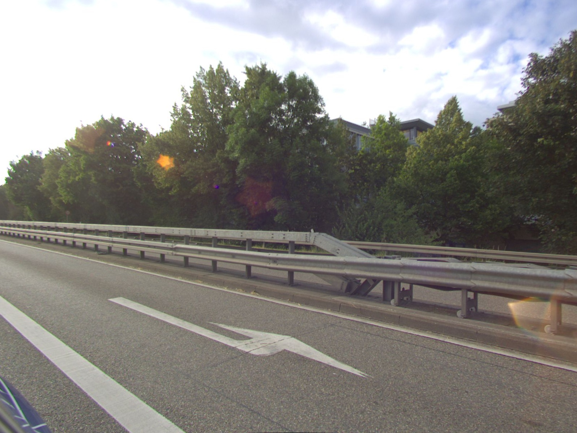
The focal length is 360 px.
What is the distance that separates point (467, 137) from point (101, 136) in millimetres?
40019

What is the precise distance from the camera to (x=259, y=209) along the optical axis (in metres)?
25.7

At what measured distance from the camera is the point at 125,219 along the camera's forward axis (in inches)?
1638

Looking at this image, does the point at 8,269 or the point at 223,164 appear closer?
the point at 8,269

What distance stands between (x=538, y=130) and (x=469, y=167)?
1018 centimetres

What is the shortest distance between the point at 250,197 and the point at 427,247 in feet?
41.4

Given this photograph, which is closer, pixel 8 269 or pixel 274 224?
pixel 8 269

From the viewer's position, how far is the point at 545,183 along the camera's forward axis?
1648 centimetres

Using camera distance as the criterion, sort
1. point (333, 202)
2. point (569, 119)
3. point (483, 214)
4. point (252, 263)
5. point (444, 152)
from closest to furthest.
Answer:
point (252, 263) → point (569, 119) → point (483, 214) → point (444, 152) → point (333, 202)

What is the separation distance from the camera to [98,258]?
492 inches

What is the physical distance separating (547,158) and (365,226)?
907 cm

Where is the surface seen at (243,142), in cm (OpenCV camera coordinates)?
(-273, -436, 2196)

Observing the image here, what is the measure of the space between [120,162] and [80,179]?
4915 mm

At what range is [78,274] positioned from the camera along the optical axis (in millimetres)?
9586

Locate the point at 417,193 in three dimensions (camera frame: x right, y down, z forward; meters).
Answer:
(9.58, -1.66, 26.54)

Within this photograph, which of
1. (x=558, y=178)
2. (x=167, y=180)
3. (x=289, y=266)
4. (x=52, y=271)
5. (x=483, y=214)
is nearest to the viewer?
(x=289, y=266)

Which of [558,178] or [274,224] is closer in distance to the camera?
[558,178]

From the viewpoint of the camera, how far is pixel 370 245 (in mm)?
16542

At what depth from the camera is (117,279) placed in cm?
891

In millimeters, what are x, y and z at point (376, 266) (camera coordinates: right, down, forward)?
(1386, 763, 5648)

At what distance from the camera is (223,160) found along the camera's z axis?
24.4m

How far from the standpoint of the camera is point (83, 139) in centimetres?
4174

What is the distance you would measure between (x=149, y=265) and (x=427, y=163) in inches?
893
